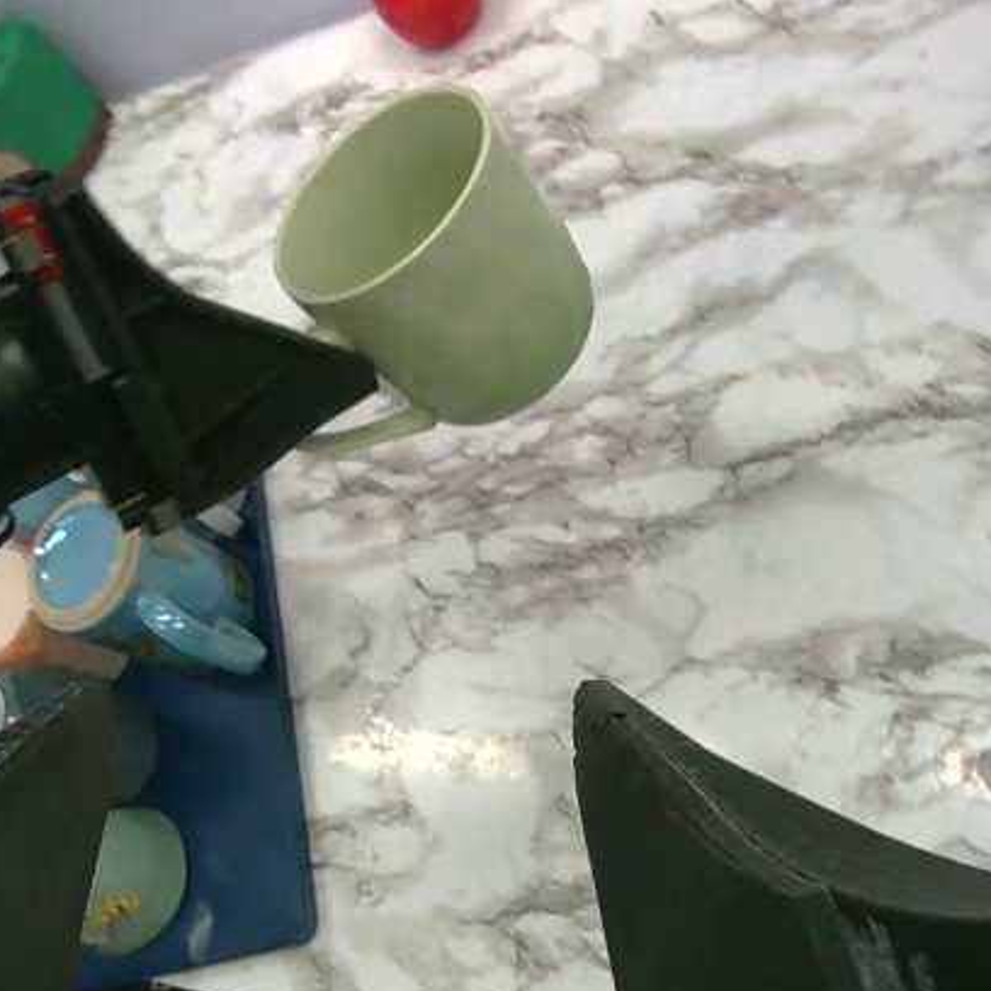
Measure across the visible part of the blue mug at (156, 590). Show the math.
Physical size ~ 13.0 cm
Endpoints: (36, 547), (246, 622)
Size in the image = sqrt((246 - 36)**2 + (622 - 547)**2) = 223 px
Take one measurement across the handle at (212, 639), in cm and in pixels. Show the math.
Physical size ~ 7.8 cm
Endpoints: (138, 612), (263, 659)
Size in the image = sqrt((263 - 138)**2 + (659 - 612)**2) = 134 px
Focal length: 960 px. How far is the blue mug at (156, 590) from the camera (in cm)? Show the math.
Depth = focal length * physical size / size in the image = 960 * 13.0 / 223 = 56.0 cm
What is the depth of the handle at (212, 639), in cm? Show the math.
Depth = focal length * physical size / size in the image = 960 * 7.8 / 134 = 55.9 cm
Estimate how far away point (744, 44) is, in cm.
56.7
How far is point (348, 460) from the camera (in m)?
0.609
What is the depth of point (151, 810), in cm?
58.7
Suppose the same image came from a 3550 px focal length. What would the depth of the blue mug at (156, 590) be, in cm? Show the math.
Depth = focal length * physical size / size in the image = 3550 * 13.0 / 223 = 207.0 cm
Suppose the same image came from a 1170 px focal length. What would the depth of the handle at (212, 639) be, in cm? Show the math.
Depth = focal length * physical size / size in the image = 1170 * 7.8 / 134 = 68.1 cm
